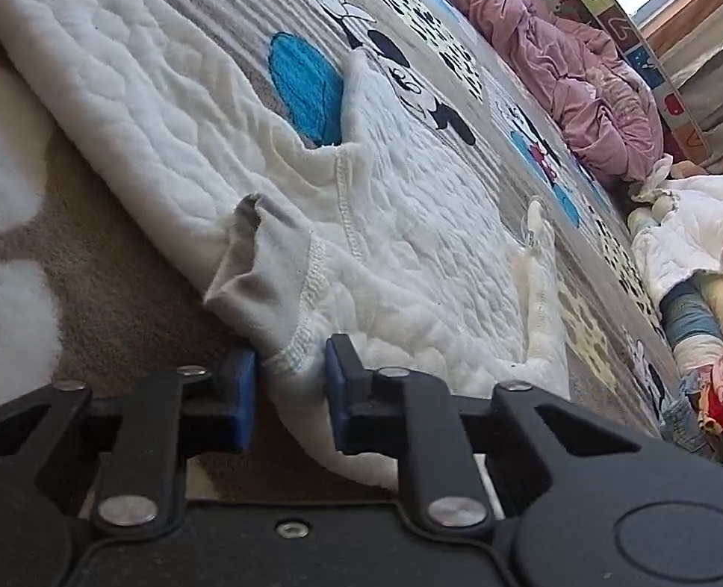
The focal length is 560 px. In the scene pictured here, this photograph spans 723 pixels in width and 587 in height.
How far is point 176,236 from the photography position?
16.8 cm

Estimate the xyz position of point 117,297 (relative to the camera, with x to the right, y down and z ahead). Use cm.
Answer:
(-7.2, 0.3, 15.6)

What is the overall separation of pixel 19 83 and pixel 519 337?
0.985ft

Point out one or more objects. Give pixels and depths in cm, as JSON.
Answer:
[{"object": "white garment", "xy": [171, 110], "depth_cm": 19.2}]

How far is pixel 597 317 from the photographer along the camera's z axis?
0.608 metres

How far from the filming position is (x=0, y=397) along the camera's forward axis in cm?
11.4

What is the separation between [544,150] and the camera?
0.977 metres

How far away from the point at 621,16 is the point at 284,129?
1.751m

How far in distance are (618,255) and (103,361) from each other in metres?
1.011

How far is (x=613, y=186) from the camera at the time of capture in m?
1.477

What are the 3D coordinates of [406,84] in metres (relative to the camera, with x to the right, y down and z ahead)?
(0.046, -0.196, 0.502)

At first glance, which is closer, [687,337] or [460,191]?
[460,191]

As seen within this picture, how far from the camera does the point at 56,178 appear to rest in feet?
0.507

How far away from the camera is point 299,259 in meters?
0.156

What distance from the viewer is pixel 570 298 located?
56.5cm

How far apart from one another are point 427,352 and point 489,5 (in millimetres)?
1346

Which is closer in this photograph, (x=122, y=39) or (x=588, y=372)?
(x=122, y=39)

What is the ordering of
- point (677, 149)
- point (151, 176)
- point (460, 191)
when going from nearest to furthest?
point (151, 176)
point (460, 191)
point (677, 149)
